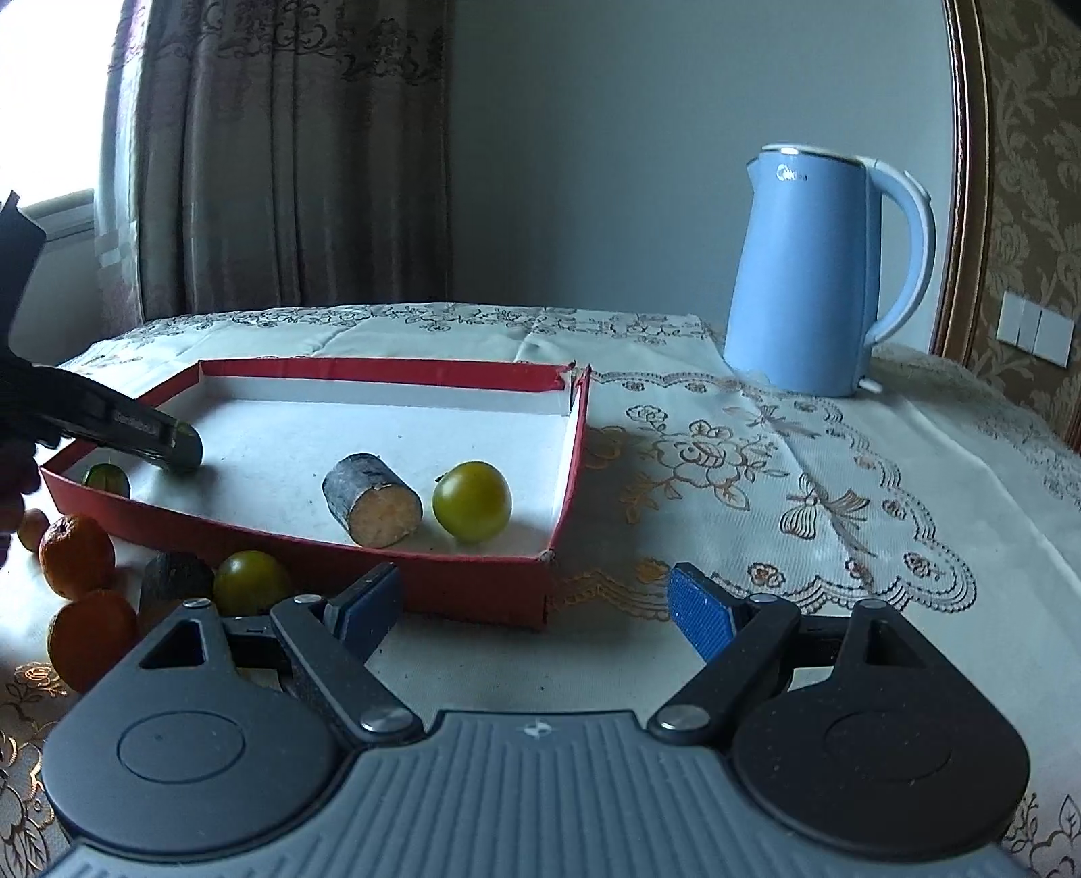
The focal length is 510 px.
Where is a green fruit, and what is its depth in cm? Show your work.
Location: (471, 501)
Edge pixels: (450, 471), (496, 534)
Size in pixels = sqrt((496 - 450)^2 + (534 - 471)^2) = 78 px
Physical size ≈ 3.4 cm
Depth = focal length * physical size / size in pixels = 510 * 3.4 / 78 = 22.2 cm
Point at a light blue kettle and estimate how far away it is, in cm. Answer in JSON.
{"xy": [805, 327], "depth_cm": 39.9}
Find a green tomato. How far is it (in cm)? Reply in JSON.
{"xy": [103, 477], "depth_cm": 20.5}
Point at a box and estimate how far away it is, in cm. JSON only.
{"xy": [275, 422], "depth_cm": 32.4}
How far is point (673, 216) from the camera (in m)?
1.04
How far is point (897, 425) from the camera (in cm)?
36.5
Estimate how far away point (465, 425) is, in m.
0.32
